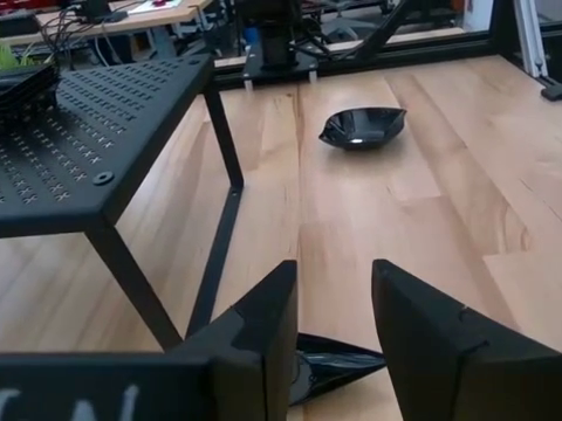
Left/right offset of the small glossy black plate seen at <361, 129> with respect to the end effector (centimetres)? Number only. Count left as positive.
-5.6
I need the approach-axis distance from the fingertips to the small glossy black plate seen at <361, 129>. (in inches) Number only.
13.7
